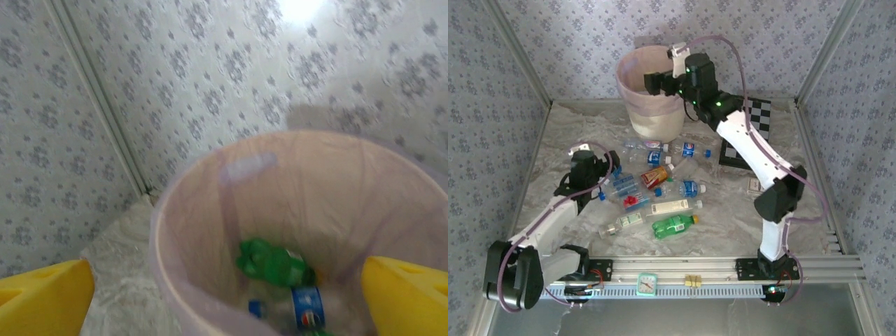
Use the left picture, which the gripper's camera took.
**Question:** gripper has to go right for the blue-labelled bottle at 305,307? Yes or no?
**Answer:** Yes.

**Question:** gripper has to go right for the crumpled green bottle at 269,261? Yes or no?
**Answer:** Yes.

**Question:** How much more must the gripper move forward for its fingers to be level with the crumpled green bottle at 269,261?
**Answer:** 25.4 centimeters ahead.

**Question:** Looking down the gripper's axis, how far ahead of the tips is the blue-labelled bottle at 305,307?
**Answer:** Roughly 19.7 centimeters ahead of the tips.

